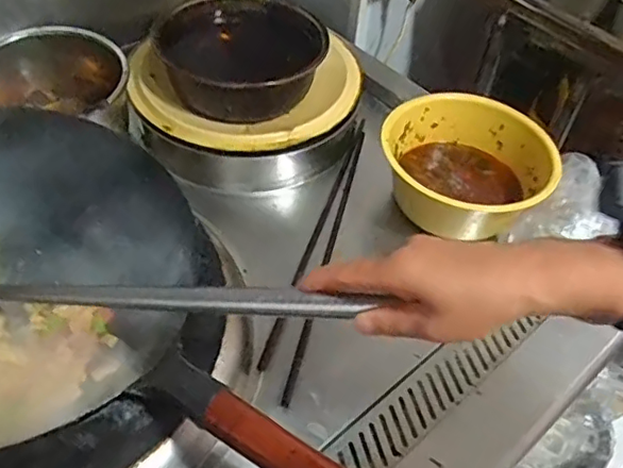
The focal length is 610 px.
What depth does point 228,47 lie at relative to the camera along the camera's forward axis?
0.836m

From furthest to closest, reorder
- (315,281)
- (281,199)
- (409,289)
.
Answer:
(281,199) → (315,281) → (409,289)

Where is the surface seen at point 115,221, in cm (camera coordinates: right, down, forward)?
(-18.5, -1.2, 58.1)

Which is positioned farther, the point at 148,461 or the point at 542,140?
the point at 542,140

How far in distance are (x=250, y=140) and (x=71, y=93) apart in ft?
0.926

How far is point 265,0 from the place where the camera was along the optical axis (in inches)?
32.55

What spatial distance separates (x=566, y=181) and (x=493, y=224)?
0.098 metres

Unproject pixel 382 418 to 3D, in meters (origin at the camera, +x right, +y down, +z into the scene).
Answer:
(0.069, 0.180, 0.601)

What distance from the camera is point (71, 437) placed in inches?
19.24

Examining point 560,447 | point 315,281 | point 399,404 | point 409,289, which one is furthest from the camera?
point 560,447

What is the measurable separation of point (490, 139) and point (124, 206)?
489mm

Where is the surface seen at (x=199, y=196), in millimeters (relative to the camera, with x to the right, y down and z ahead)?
(-147, -49, 804)

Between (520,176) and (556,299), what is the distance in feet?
1.609

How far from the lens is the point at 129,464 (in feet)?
1.675

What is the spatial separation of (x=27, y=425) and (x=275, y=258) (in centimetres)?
42.3

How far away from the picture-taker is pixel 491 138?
817 mm

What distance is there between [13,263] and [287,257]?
36.3 cm

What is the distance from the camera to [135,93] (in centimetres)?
78.9

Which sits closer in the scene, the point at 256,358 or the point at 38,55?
the point at 256,358

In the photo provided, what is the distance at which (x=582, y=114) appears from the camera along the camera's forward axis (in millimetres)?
928

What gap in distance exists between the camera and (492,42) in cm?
98.1

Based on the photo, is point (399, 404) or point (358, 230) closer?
point (399, 404)

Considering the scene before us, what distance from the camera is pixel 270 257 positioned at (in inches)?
34.09
